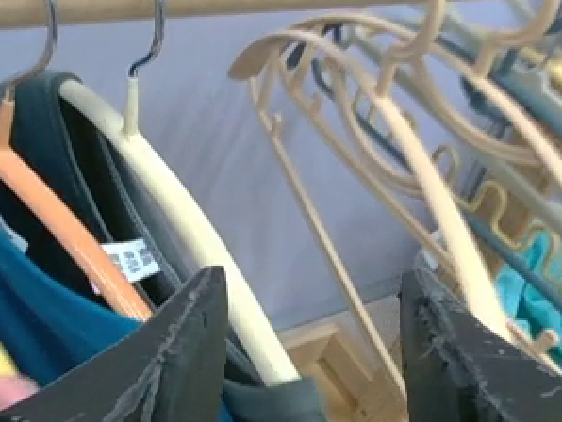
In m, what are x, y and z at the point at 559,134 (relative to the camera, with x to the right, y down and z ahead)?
(0.157, -0.043, 0.407)

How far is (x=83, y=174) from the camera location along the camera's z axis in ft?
1.036

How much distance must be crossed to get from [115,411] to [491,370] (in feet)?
0.151

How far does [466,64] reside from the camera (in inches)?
16.07

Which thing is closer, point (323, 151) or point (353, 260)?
point (323, 151)

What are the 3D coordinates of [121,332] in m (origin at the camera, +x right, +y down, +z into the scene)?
(-0.057, 0.044, 0.269)

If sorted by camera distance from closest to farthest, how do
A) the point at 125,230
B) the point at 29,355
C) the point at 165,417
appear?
the point at 165,417
the point at 29,355
the point at 125,230

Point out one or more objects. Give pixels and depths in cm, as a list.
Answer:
- white label (129, 262): 30.5 cm

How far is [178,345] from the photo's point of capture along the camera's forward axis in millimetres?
104

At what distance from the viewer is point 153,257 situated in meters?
0.321

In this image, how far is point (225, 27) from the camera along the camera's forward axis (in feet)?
2.074

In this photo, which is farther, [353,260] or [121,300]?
[353,260]

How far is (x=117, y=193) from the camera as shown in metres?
0.318

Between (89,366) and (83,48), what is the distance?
51.8 cm

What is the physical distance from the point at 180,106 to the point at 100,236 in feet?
1.225

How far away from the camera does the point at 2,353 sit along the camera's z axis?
233mm

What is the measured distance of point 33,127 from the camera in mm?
305

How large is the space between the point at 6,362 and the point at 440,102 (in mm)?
294
